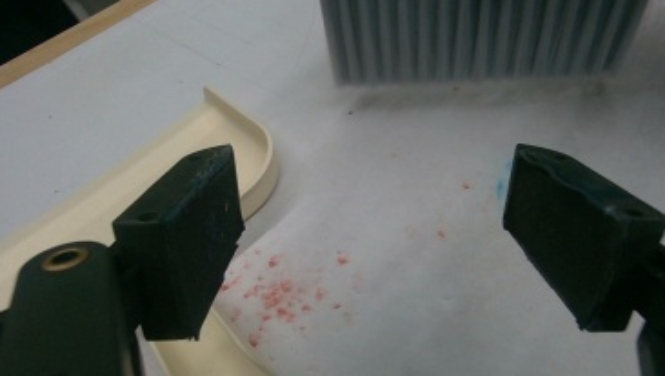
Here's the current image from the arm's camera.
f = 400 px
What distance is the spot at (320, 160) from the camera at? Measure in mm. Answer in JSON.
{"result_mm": 217}
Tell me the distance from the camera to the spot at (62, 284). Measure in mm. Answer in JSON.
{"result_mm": 69}
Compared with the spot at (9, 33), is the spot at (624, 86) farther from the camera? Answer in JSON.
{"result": false}
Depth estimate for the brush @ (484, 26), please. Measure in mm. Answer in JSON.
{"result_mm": 199}
